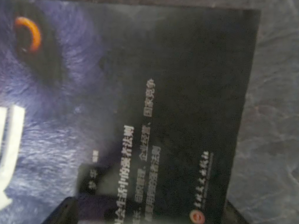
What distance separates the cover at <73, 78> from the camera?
9.4 cm
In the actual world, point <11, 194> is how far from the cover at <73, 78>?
7.1 cm
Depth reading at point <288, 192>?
9.0 cm
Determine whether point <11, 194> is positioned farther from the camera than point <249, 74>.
yes
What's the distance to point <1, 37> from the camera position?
9.5 cm
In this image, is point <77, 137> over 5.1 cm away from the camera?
yes
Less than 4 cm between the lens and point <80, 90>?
no
